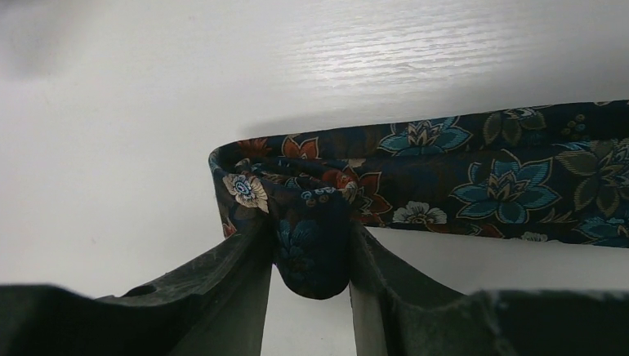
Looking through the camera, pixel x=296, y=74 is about 18.1 cm away.
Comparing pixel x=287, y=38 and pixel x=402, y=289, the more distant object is pixel x=287, y=38.
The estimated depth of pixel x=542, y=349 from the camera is 2.9 cm.
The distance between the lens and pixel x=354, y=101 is 17.3 cm.
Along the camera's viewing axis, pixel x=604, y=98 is 13.5 cm out.
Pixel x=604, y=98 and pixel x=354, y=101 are 10.1 cm apart.
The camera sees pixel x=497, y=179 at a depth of 14.2 cm.
